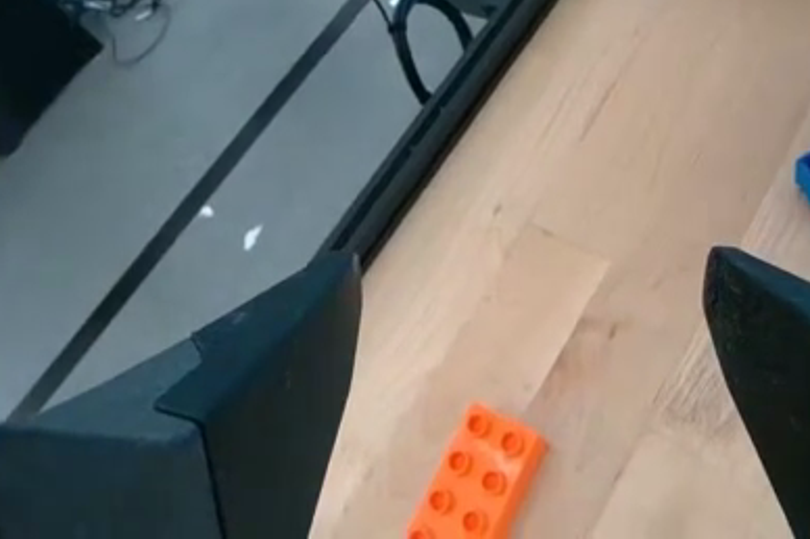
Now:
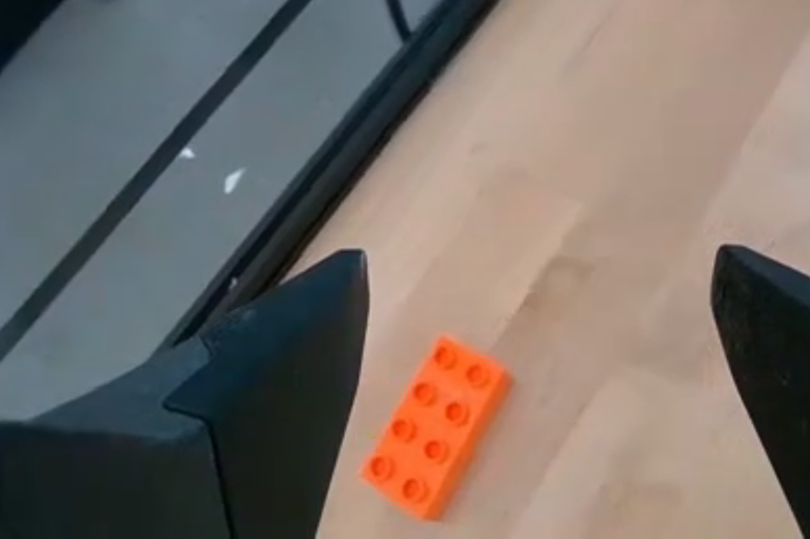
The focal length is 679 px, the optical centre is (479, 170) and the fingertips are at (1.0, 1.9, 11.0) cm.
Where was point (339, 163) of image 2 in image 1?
[366, 226]
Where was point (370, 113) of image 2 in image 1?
[393, 177]
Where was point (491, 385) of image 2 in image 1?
[526, 452]
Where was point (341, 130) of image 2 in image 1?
[366, 194]
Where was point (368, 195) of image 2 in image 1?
[395, 257]
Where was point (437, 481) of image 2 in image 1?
out of view
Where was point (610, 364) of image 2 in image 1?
[644, 426]
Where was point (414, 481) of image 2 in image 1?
out of view
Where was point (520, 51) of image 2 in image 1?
[538, 110]
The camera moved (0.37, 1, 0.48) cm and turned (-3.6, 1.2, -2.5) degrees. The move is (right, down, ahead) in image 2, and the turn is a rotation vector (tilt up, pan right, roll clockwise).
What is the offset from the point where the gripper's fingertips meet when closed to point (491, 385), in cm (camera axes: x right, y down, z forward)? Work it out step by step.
Same point in image 1: (526, 452)
Lens distortion: small, but the point shifts too little to triangulate reliably
Depth ≈ 26.4 cm
Right of the camera = (x - centre x) * depth / focal length = (491 - 479) * 26.4 / 679 = 0.5 cm
Down from the camera = (y - centre y) * depth / focal length = (385 - 170) * 26.4 / 679 = 8.4 cm
Offset = (right, down, depth) - fingertips = (0.5, 8.4, 26.4) - (1.0, 1.9, 11.0) = (-0.5, 6.5, 15.4) cm
Between the fingers? no
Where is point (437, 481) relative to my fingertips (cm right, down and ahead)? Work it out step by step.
Same point in image 1: out of view, so can't triangulate
Depth ≈ 25.2 cm
Right of the camera = (x - centre x) * depth / focal length = (437 - 479) * 25.2 / 679 = -1.6 cm
Down from the camera = (y - centre y) * depth / focal length = (481 - 170) * 25.2 / 679 = 11.5 cm
Offset = (right, down, depth) - fingertips = (-1.6, 11.5, 25.2) - (1.0, 1.9, 11.0) = (-2.6, 9.6, 14.2) cm
Between the fingers? no
